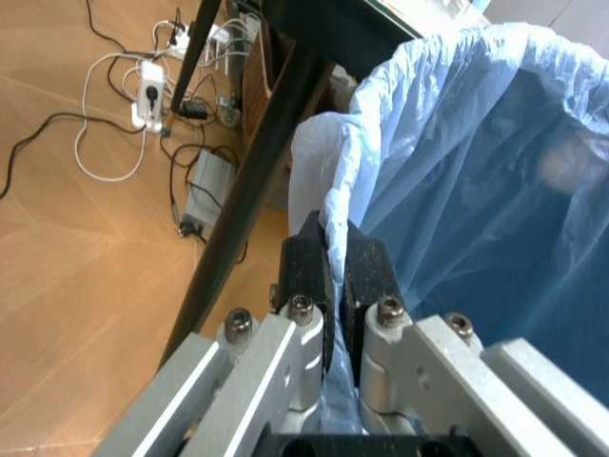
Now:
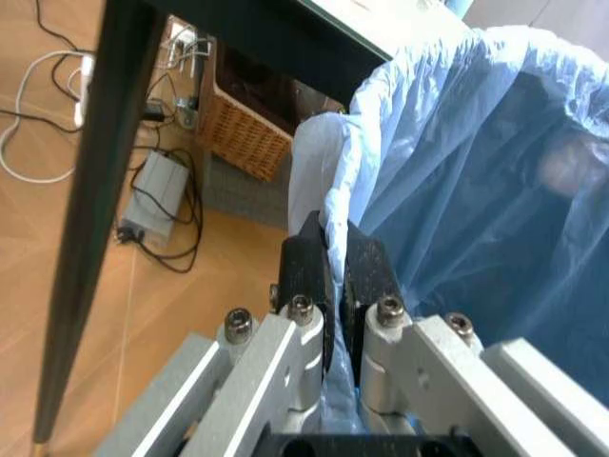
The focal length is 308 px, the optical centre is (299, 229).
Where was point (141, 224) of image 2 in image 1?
[200, 218]
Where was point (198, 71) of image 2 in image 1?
[237, 71]
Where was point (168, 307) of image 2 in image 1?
[228, 294]
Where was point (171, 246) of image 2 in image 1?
hidden
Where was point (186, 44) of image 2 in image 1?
[219, 43]
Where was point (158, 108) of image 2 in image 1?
[201, 106]
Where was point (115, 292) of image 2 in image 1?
[183, 282]
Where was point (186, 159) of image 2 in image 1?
[230, 155]
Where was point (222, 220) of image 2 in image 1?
[266, 213]
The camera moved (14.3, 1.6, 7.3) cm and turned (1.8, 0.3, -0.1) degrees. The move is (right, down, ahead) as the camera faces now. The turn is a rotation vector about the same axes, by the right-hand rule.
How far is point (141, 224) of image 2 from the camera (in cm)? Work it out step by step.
Match in image 1: (200, 218)
Lens distortion: small
Without the rotation = (200, 218) rotated by (-1.8, -0.3, 0.1) degrees = (198, 227)
Parallax in x = 198 - 141 = 57 px
Pixels from centre = 198 - 299 = -101 px
Depth = (focal length × move right - pixels from centre × move ahead) / parallax = (308 × 14.3 - (-101) × 7.3) / 57 = (4404.4 - (-737.3)) / 57 = 5141.7 / 57 = 90.2 cm
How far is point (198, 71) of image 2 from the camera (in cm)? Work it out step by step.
Match in image 1: (237, 71)
Lens distortion: small, but non-square pixels can throw off triangulation
Depth by eye ≈ 141.5 cm
